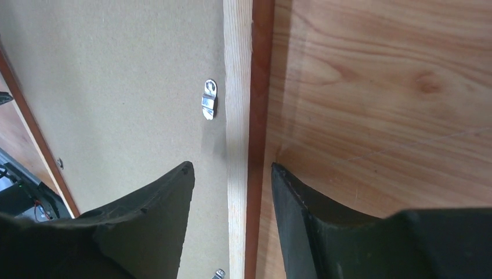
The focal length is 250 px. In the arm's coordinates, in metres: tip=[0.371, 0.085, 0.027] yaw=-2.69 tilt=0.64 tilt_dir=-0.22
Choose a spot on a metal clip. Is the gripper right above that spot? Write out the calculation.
Metal clip: at (209, 97)
Going straight down, the gripper lands at: (233, 168)
Error right in the image ≈ -0.023 m
Error up in the image ≈ 0.037 m
Image right, in the arm's axes = (cos(yaw), sin(yaw)) = (cos(-2.69), sin(-2.69)) = (-0.900, -0.436)
Image up, in the arm's axes = (-sin(yaw), cos(yaw)) = (0.436, -0.900)
Move = error right × image right + error up × image up = -0.023 × (-0.900, -0.436) + 0.037 × (0.436, -0.900) = (0.037, -0.023) m
New position = tip + move = (0.371, 0.085) + (0.037, -0.023) = (0.408, 0.062) m
Length of the move = √(0.037² + (-0.023)²) = 0.044 m
Lined up (within 0.02 m)? 0.044 ≥ 0.02, so no
